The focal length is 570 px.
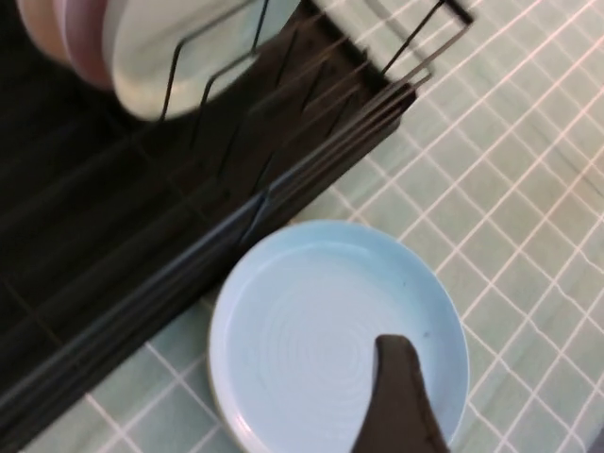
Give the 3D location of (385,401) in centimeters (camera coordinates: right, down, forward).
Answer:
(1.2, 2.5, 8.6)

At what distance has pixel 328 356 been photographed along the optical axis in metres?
0.424

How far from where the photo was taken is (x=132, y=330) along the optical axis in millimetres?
385

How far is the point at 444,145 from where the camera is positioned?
0.567 m

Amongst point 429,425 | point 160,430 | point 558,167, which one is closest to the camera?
point 429,425

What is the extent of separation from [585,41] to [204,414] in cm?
62.7

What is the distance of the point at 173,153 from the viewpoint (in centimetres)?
45.3

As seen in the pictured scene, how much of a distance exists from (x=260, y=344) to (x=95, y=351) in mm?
111

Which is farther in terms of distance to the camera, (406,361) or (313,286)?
(313,286)

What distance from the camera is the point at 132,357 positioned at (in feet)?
1.312

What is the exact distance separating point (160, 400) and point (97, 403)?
0.134ft

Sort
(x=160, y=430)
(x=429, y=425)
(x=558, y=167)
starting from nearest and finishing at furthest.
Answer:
(x=429, y=425), (x=160, y=430), (x=558, y=167)

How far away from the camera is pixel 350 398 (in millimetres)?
415

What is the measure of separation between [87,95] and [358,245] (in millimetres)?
242

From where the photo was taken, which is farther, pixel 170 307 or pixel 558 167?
pixel 558 167

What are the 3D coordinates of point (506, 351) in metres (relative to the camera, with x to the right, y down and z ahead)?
(0.171, 0.101, 0.489)

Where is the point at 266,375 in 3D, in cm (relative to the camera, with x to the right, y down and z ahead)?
(-2.6, 10.1, 40.4)

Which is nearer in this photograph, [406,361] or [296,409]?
[406,361]

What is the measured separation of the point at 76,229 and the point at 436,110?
0.364m

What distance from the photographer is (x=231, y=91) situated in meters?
0.492

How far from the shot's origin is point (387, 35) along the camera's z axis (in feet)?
1.945

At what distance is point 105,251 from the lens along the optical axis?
406mm

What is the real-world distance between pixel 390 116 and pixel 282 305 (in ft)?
0.675
